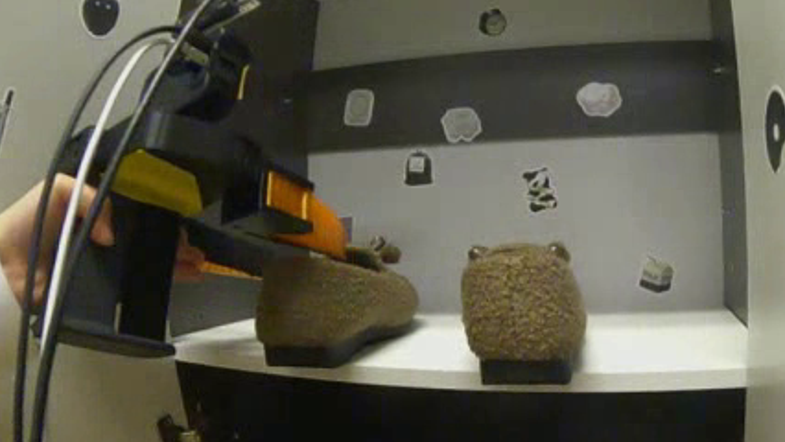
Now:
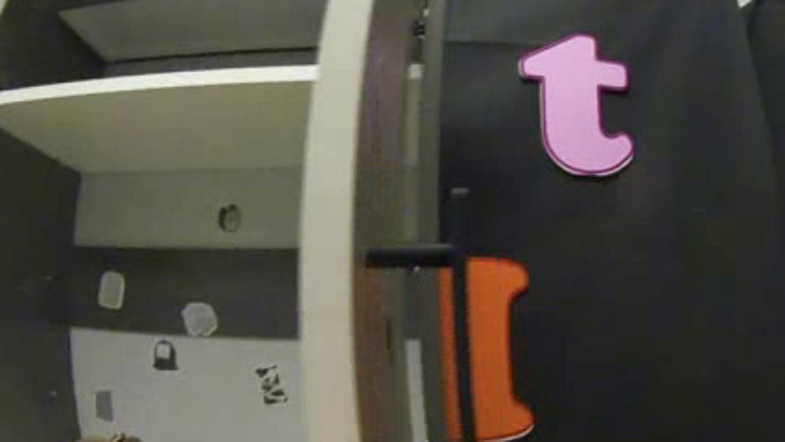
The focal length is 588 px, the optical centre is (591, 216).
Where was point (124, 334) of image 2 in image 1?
[372, 152]
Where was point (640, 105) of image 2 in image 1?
out of view
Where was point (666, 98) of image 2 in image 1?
out of view
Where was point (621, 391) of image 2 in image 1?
out of view
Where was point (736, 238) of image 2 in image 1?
out of view
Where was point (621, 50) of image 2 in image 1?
out of view
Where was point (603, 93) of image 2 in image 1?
out of view
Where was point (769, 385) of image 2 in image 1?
out of view
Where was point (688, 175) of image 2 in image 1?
out of view
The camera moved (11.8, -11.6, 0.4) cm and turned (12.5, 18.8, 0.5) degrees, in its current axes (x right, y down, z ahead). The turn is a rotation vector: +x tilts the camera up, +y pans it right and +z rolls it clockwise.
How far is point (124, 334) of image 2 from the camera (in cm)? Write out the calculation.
Same point in image 1: (372, 152)
Lens distortion: too large to triangulate
Depth by eye ≈ 54.5 cm
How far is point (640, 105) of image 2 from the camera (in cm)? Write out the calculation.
Same point in image 1: out of view, so can't triangulate
Depth by eye ≈ 104.9 cm
